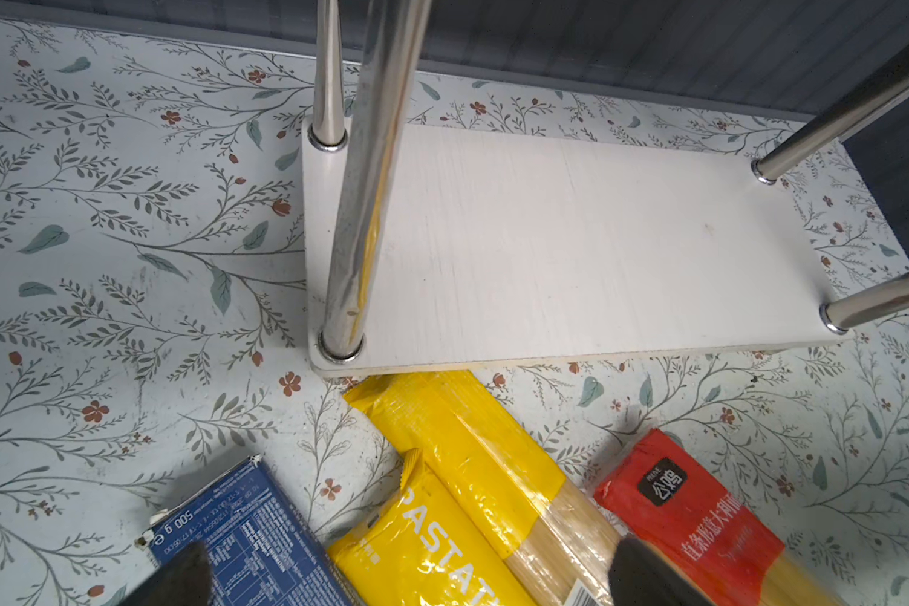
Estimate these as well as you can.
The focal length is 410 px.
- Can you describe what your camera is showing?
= A white board with shiny metal posts stands on a floral-patterned surface, with a blue box and yellow and red packages of food in front of it.
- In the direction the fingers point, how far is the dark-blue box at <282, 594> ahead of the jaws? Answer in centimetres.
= 8.8
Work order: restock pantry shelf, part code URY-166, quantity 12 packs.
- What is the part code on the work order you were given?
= The part code is URY-166.
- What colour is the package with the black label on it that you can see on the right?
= Red
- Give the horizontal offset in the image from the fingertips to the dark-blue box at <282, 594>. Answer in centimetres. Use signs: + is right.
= -7.4
